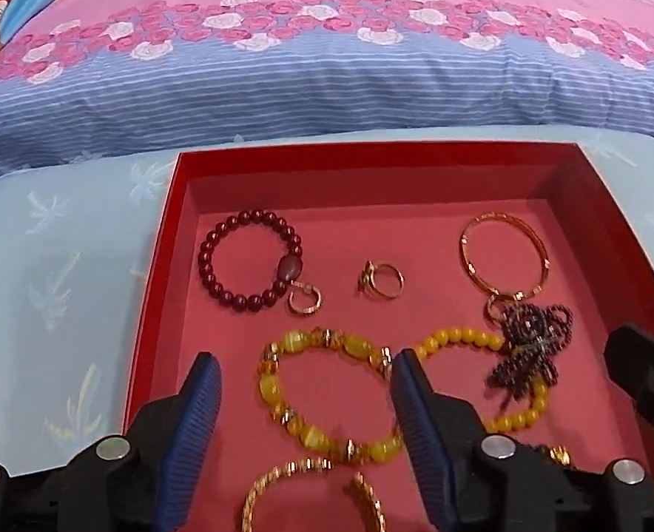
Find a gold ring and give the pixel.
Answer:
[382, 280]

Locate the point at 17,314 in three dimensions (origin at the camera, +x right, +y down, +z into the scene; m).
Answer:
(-0.185, 0.032, 0.227)

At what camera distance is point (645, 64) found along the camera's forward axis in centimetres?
37.7

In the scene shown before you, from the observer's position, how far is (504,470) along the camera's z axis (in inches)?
2.83

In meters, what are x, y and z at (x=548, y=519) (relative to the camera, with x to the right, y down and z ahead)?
(0.036, 0.041, 0.059)

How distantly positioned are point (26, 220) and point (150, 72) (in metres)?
0.15

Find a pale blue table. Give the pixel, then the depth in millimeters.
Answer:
[30, 294], 237 millimeters

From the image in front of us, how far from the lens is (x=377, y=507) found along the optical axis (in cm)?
16.8

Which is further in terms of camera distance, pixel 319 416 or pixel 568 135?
pixel 568 135

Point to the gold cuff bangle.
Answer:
[315, 524]

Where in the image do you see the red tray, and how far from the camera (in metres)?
[156,280], 0.192 metres

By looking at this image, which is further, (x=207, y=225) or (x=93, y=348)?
(x=207, y=225)

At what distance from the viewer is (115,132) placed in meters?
0.34

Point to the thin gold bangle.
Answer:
[504,254]

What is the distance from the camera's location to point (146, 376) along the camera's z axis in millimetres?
170

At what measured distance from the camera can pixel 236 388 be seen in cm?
20.6

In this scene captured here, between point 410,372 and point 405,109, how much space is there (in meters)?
0.29

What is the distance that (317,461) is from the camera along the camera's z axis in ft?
0.60

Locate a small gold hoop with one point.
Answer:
(305, 300)

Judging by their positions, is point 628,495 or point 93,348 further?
point 93,348

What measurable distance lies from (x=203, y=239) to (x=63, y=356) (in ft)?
0.35

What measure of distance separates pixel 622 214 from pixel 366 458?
18.1cm

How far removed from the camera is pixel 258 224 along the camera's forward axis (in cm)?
26.7
